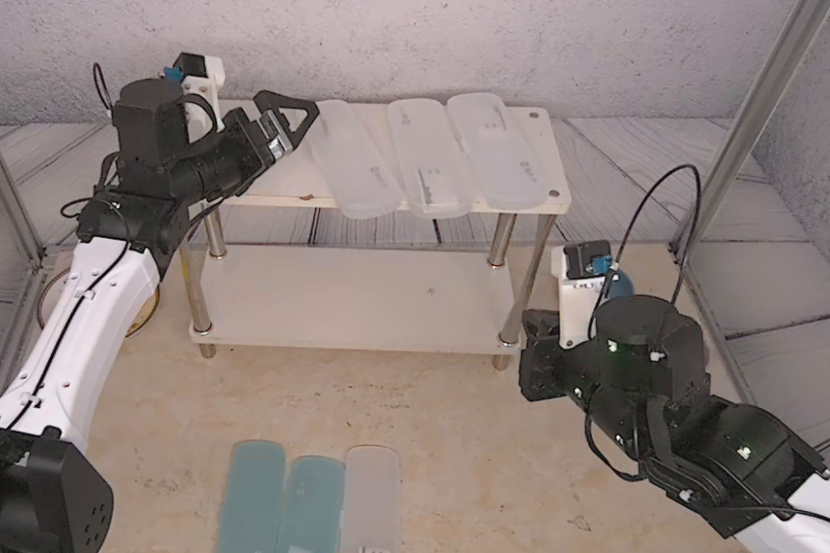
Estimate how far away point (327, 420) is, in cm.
101.5
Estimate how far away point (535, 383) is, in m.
0.620
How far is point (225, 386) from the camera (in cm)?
105.2
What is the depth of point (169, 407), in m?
1.031
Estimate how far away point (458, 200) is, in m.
0.786
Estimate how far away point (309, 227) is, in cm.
124.1
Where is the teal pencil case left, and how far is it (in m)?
(252, 501), 0.931 m
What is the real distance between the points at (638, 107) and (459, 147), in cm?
39.5
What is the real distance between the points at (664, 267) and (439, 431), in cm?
54.4
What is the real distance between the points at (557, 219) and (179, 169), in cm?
45.9
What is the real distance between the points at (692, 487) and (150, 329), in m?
0.836
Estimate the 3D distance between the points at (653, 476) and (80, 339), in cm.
44.1
